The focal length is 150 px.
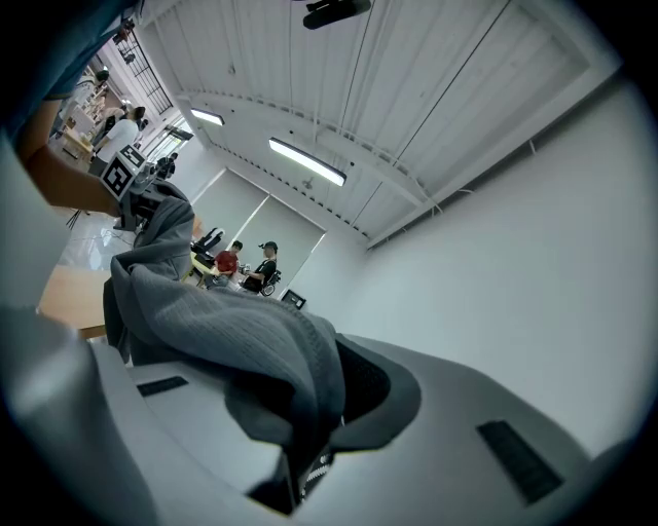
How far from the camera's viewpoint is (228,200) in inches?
132.20

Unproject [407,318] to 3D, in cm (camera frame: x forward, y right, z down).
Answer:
(107.2, 59.7, 44.8)

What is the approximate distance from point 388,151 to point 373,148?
0.163 meters

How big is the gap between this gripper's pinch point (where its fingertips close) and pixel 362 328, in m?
1.754

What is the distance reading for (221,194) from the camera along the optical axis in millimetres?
3360

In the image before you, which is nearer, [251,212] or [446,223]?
[446,223]

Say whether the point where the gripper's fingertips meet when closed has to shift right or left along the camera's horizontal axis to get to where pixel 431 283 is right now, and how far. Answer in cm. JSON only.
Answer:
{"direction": "right", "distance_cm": 78.0}

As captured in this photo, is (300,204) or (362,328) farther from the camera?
(300,204)

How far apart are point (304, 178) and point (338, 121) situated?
1.516 meters

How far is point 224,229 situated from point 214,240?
52.9 centimetres

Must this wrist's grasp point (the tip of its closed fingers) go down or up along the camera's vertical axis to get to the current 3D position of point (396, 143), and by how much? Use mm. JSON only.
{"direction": "up", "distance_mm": 1203}

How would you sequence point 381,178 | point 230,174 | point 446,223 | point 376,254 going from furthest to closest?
point 230,174 → point 376,254 → point 381,178 → point 446,223

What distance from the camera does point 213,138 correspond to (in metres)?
2.995

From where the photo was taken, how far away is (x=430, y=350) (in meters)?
0.711

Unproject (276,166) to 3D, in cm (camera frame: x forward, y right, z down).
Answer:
(291.0, -113.2, -198.8)

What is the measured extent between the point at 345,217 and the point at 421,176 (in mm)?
1888

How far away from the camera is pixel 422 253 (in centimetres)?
139.1

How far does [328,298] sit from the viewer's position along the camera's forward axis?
3.088m

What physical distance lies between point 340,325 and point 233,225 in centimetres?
320.7

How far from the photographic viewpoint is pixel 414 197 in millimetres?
1463

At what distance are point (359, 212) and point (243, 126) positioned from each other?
273.3 cm

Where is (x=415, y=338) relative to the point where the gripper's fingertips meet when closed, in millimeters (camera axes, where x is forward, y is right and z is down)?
(765, 569, 456)

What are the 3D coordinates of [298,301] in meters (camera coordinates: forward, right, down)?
(2.613, -0.534, 0.714)

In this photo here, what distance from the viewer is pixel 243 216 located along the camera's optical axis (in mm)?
3343

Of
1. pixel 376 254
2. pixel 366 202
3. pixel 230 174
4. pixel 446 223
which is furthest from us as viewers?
pixel 230 174

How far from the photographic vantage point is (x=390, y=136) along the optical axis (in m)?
1.208
